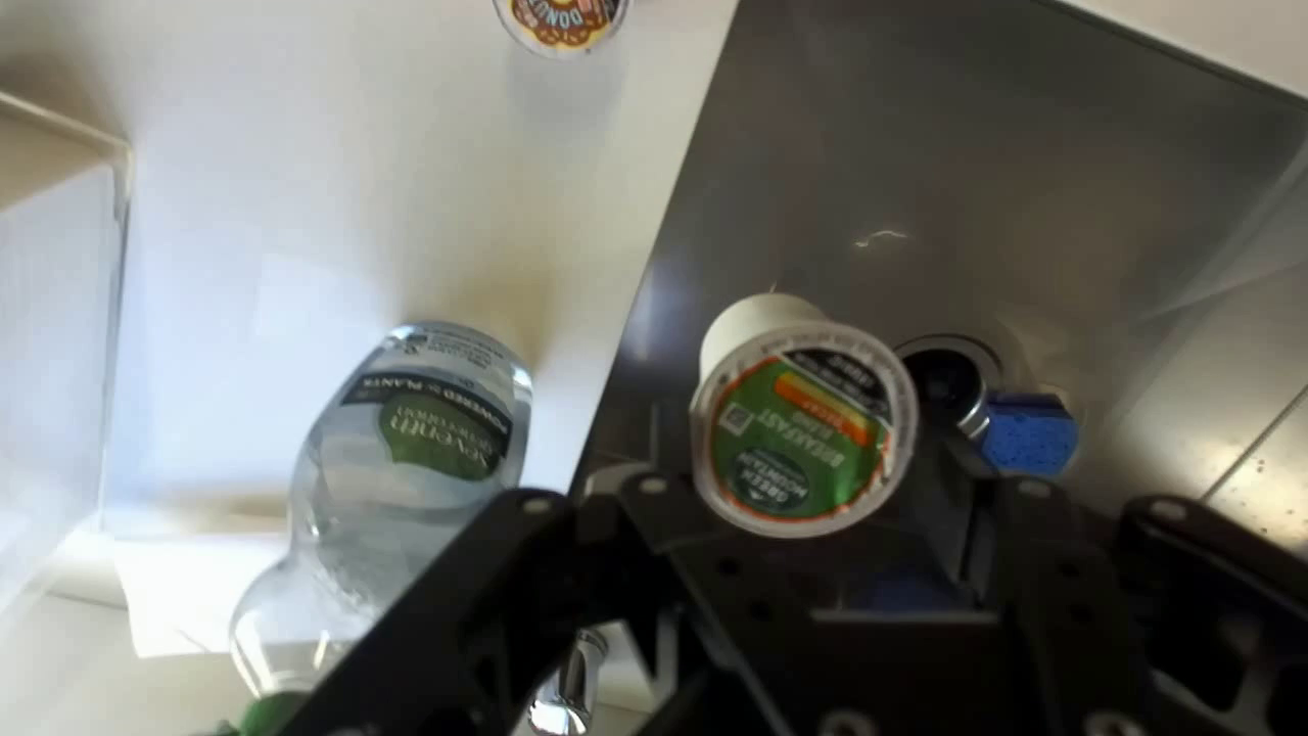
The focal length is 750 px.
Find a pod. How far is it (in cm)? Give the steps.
Location: (791, 441)
Edges: (691, 400), (914, 441)
Apparent size = √((914 − 691)² + (441 − 400)²) = 227 px
Physical size ≈ 4.9 cm
Depth = focal length × physical size / apparent size = 750 × 4.9 / 227 = 16.2 cm
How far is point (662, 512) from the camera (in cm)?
11.7
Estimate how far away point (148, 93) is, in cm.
32.4
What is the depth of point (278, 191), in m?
0.34
